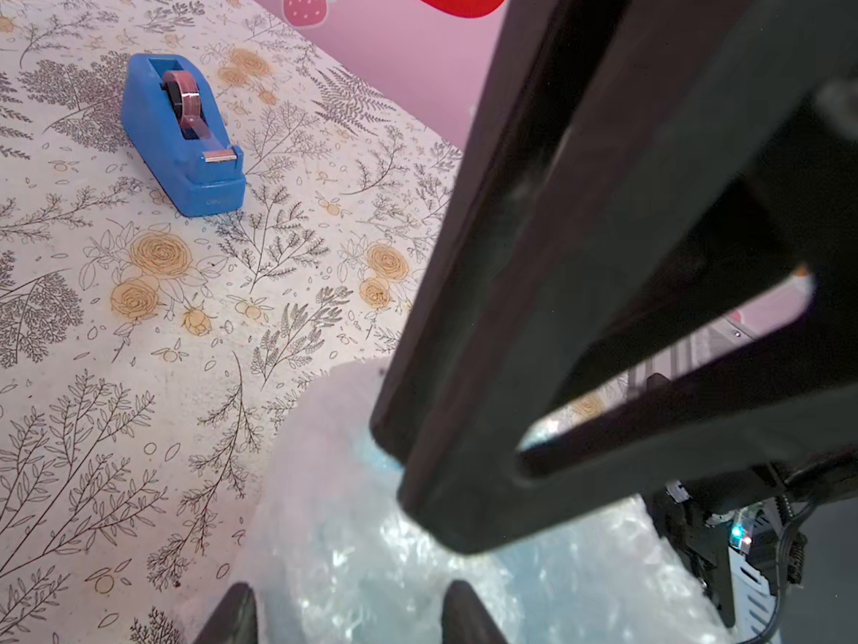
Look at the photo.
Please report the left/right offset of the darker blue tape dispenser at (175,126) from the gripper.
12.3cm to the left, more or less.

Please estimate how far the darker blue tape dispenser at (175,126) lies ahead of the gripper tips along its pointing axis.
Around 28.6cm to go.

quick one: wrist camera frame, up or down for the fingers to point at the darker blue tape dispenser at (175,126)
Up, in its own frame.

